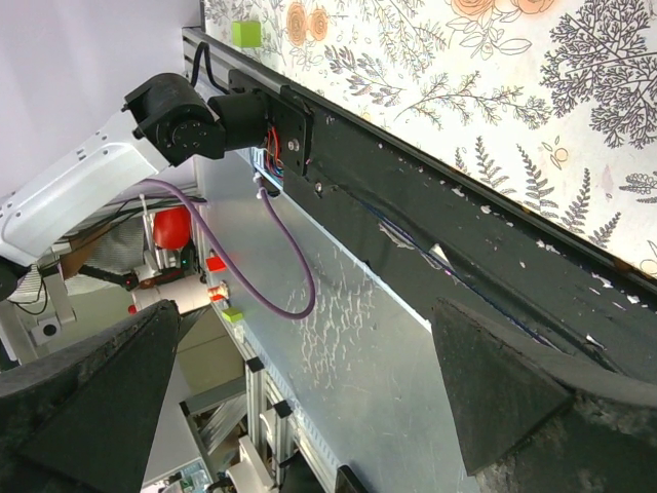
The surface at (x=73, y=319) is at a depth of 0.859 m.
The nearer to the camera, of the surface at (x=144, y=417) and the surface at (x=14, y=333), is the surface at (x=144, y=417).
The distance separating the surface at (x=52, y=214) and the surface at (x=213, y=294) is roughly 0.496 m.
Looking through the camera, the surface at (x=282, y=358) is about 0.711 m away.
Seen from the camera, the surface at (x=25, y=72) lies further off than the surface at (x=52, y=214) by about 0.185 m.
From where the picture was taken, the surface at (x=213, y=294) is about 0.912 m away.
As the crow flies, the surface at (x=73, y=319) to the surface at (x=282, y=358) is 0.463 m.
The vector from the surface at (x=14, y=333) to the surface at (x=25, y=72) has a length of 0.403 m.
